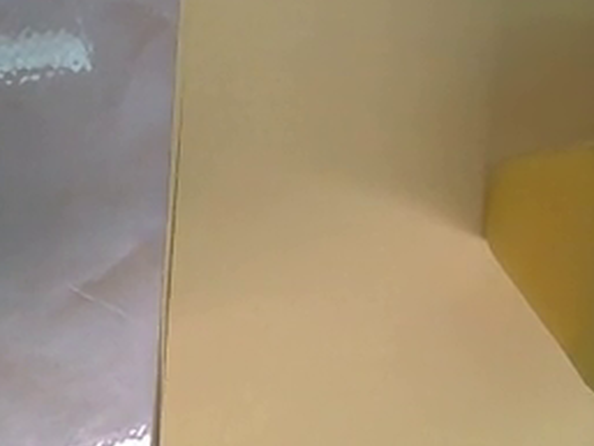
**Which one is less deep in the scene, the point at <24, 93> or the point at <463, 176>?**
point at <24, 93>

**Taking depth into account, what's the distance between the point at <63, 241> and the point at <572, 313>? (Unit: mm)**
67

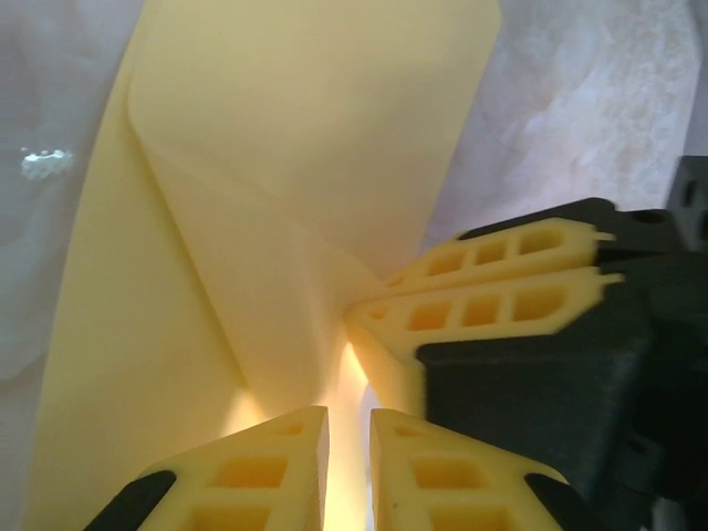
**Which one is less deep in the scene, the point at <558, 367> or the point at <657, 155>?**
point at <558, 367>

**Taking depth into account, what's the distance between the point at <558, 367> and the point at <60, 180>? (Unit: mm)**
87

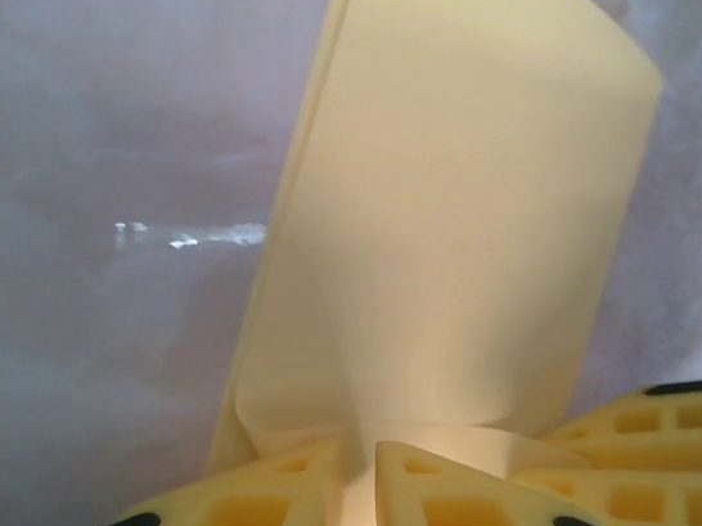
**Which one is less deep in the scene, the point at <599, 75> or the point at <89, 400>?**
point at <89, 400>

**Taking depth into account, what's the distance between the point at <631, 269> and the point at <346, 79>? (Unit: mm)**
106

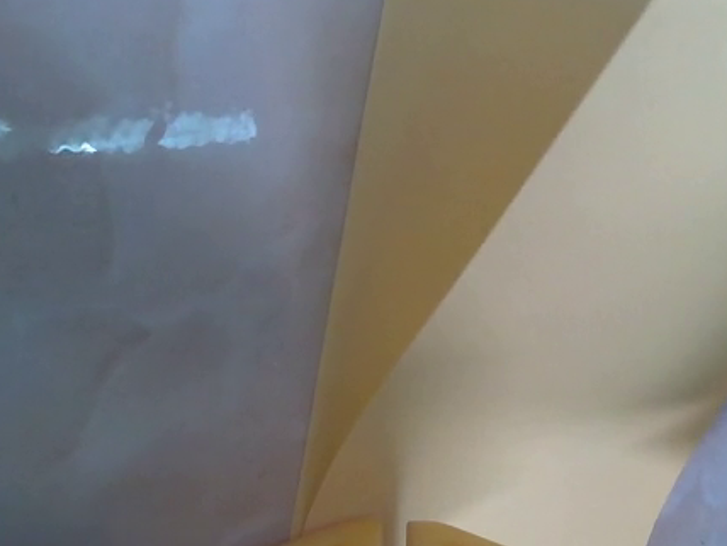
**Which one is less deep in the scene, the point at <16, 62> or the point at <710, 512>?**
point at <16, 62>

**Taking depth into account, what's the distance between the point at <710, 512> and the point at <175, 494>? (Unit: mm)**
159

